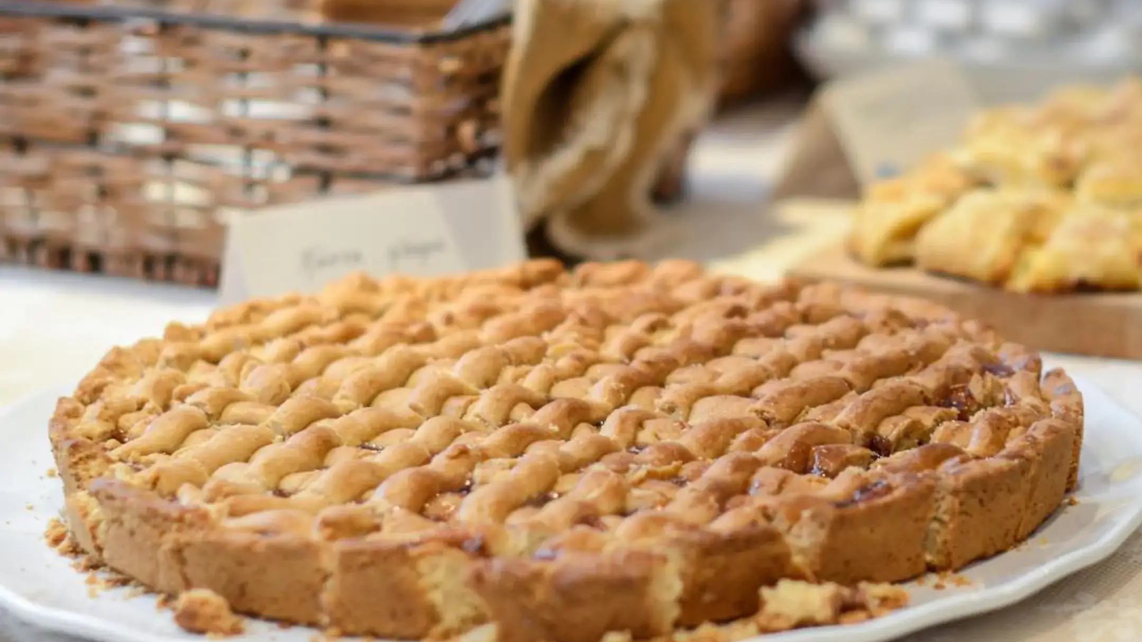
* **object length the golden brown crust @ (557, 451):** 11.1 in
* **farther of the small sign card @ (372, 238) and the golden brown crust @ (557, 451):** the small sign card
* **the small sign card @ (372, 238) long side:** 4.0 in
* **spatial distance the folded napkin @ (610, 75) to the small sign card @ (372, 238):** 5.0 in
